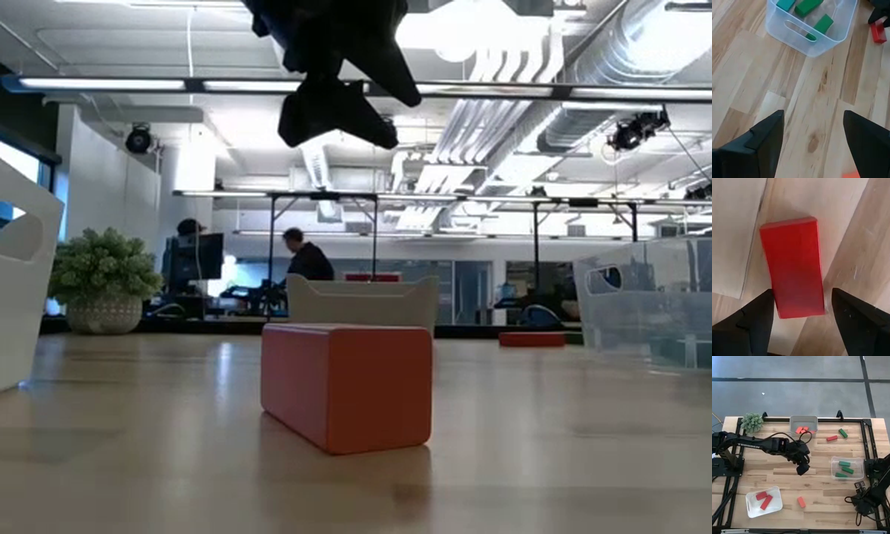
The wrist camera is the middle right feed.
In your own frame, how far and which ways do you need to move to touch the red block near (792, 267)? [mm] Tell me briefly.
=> That's 9 mm to the left, 23 mm up and 8 mm back.
